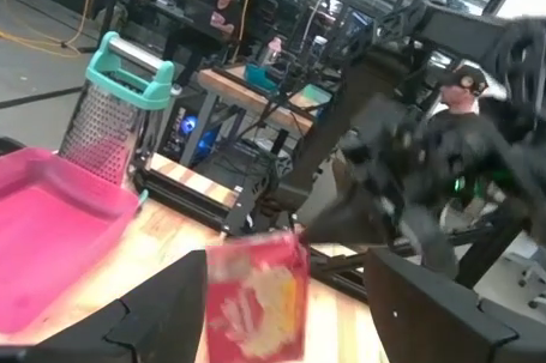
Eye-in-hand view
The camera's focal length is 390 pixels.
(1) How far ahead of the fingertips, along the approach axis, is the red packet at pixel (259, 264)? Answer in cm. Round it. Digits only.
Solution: 21
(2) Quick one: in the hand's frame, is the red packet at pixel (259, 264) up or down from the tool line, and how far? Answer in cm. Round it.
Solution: 12 down
